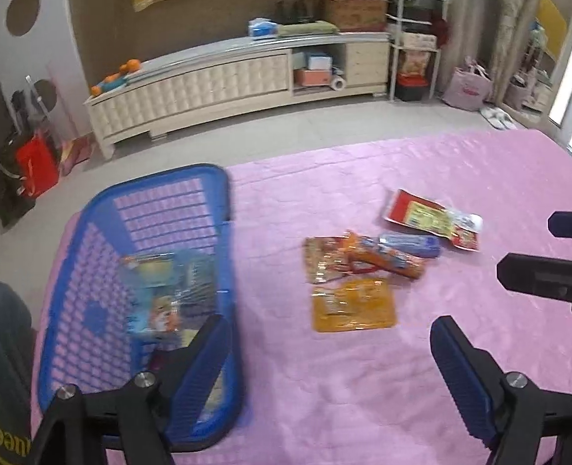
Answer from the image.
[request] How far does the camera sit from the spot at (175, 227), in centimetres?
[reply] 30.3 cm.
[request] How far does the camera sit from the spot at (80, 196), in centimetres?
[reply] 114.7 cm.
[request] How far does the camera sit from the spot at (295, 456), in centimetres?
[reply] 20.0 cm.
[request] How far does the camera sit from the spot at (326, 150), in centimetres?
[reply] 46.4 cm.
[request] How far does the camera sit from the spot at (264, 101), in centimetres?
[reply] 133.0 cm.
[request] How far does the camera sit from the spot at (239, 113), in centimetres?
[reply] 134.4 cm.
